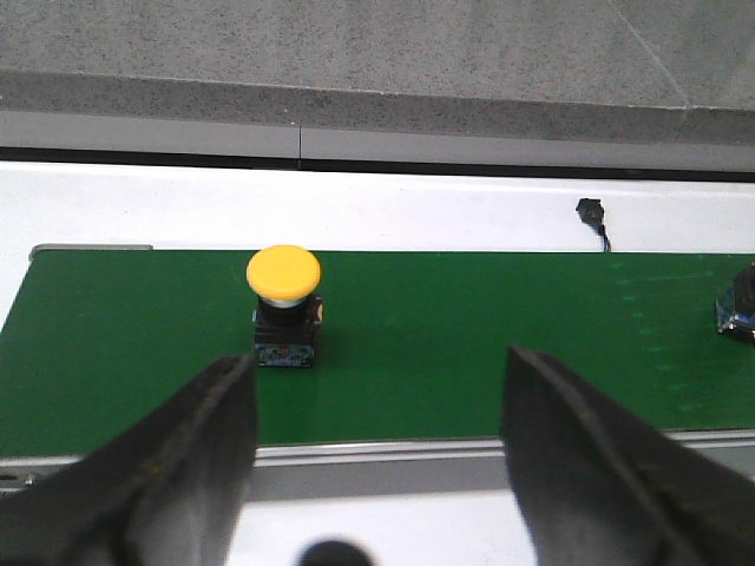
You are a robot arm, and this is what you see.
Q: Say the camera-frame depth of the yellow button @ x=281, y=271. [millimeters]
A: Roughly 303mm
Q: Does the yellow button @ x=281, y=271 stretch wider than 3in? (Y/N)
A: N
